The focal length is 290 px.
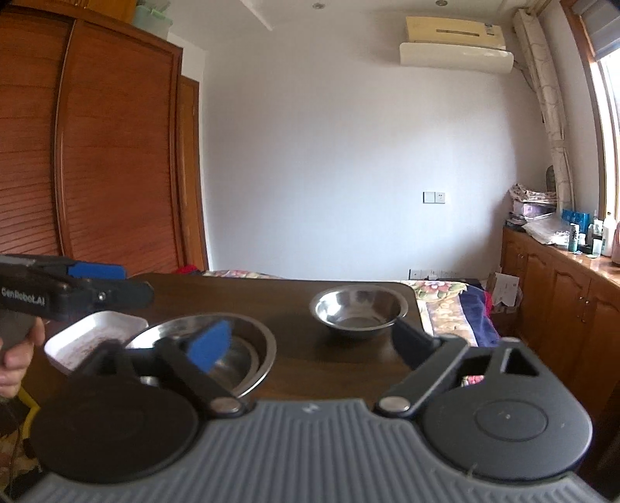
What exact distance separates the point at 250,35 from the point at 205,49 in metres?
0.480

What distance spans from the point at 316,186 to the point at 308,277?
0.732m

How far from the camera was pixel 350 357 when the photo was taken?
309mm

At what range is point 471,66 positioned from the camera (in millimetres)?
1512

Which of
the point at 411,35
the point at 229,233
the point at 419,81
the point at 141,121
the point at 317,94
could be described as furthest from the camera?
the point at 229,233

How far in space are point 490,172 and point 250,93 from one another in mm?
1998

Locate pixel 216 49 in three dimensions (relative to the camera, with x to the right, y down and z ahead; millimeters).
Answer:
(-912, -1912, 2051)

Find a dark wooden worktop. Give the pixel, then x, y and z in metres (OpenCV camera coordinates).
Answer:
(240, 298), at (-0.128, 0.077, 0.484)

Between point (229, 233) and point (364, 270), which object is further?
point (229, 233)

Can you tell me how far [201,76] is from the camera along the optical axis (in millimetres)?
2124

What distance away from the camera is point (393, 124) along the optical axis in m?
1.862

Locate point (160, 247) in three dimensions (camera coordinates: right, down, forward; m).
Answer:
(-0.755, -0.033, 1.267)

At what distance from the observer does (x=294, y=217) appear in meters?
2.235

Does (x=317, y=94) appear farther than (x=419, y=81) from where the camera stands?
Yes

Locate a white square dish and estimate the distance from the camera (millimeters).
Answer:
(93, 335), 325 millimeters

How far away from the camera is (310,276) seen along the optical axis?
2.319 metres

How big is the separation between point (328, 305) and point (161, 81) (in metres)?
1.423

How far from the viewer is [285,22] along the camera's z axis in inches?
71.30

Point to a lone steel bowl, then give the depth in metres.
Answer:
(358, 311), 0.397 metres

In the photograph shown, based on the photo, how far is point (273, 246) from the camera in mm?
2351
